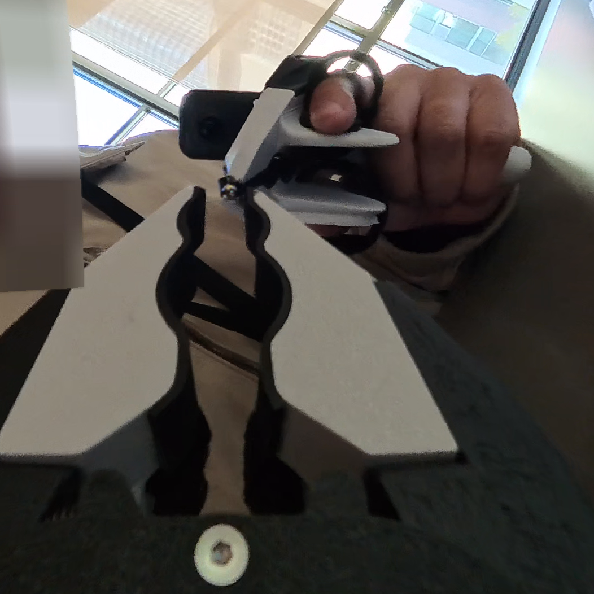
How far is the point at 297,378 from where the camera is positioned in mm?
78

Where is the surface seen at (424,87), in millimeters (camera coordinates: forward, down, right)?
(218, -102, 59)

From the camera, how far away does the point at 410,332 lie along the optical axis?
88mm

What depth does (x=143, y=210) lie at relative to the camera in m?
0.337

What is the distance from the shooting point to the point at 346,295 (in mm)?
94

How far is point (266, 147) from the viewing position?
160 mm

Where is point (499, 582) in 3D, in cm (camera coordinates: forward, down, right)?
(5.5, 2.9, 2.0)

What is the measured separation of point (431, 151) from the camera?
216 millimetres

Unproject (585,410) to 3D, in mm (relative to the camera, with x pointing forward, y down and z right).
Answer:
(150, 30, 81)

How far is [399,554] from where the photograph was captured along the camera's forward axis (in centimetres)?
5.6

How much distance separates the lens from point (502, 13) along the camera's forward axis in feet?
10.243

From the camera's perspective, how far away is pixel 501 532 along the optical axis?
6.3cm
